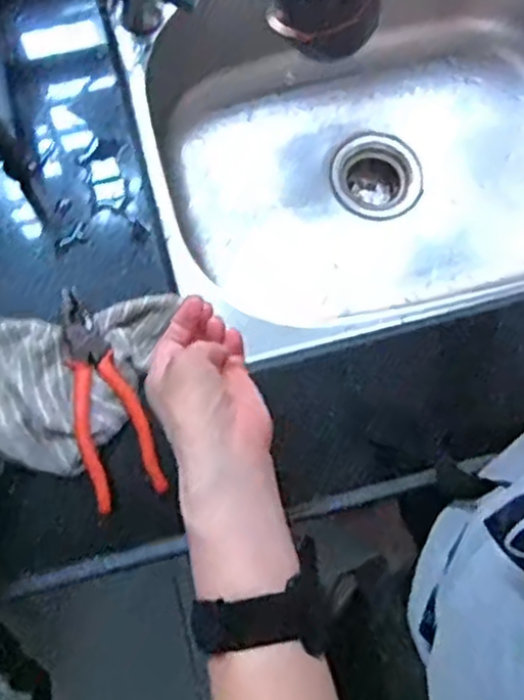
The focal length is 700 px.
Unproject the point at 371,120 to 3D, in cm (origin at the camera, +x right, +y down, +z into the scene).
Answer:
(13.8, -28.8, 86.6)

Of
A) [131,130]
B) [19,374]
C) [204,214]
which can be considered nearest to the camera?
[19,374]

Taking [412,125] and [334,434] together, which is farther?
[412,125]

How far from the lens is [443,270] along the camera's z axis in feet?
2.772

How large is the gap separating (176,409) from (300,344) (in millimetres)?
229

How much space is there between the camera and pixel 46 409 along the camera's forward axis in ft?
1.827

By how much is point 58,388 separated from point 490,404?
0.356 metres

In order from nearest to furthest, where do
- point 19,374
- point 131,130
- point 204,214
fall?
point 19,374 < point 131,130 < point 204,214

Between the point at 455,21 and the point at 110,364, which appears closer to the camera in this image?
the point at 110,364

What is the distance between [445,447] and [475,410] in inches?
1.65

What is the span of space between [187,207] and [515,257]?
1.265 ft

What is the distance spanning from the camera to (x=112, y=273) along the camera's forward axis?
0.617m

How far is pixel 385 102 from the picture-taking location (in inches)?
34.11

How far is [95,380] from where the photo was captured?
0.573 m

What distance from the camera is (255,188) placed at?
33.01 inches

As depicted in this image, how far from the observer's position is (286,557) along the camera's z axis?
38.8 centimetres

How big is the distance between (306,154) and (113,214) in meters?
0.326

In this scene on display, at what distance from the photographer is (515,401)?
62.4 centimetres

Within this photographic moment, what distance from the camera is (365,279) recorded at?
32.93 inches

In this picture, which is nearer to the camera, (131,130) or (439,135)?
(131,130)

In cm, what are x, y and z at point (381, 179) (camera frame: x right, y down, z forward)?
(15.2, -21.8, 89.1)

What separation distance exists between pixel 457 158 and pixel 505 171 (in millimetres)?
57

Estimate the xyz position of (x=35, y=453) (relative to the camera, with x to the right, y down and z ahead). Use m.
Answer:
(-0.178, 0.080, 0.557)
